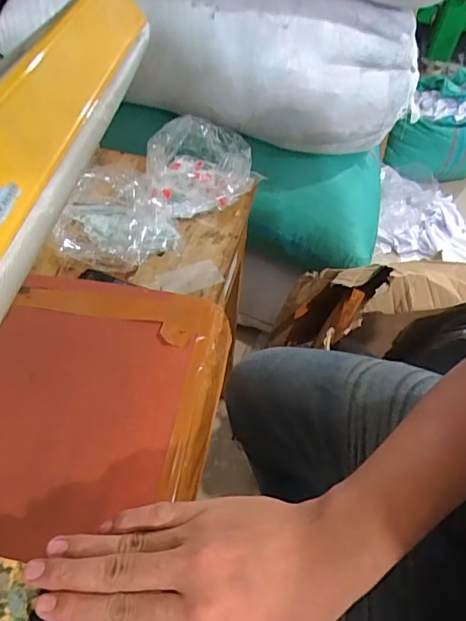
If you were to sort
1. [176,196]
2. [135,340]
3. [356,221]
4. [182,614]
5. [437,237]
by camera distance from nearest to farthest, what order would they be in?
[182,614]
[135,340]
[176,196]
[356,221]
[437,237]

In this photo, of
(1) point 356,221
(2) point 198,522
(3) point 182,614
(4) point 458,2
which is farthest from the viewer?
(4) point 458,2

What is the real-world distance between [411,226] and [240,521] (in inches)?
66.21

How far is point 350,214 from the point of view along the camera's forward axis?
1.18 meters

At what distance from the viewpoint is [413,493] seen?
1.016 feet

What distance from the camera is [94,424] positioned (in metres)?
0.40

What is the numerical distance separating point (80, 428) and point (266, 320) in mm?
1084

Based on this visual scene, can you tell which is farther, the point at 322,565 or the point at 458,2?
the point at 458,2

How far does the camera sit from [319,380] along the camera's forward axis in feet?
1.96

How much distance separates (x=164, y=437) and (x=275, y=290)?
99.6 centimetres

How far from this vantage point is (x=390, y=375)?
0.56 metres

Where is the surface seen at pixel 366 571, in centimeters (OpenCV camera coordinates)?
(8.2, 16.0, 28.9)

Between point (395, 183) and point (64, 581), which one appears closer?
point (64, 581)

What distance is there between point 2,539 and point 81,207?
547 mm

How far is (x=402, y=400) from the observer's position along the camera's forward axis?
52.5 cm

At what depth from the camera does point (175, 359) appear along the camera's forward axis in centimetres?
44.2

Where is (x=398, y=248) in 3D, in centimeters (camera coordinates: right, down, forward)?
(62.2, -23.3, 177.4)

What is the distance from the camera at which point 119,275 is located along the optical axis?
2.230ft

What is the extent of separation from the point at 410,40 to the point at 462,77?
103.4 centimetres

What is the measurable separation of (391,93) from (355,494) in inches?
35.33

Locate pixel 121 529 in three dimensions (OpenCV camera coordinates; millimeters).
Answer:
(-74, 146, 314)

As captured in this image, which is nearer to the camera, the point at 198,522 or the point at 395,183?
the point at 198,522

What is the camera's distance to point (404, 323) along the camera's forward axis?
1.23 metres
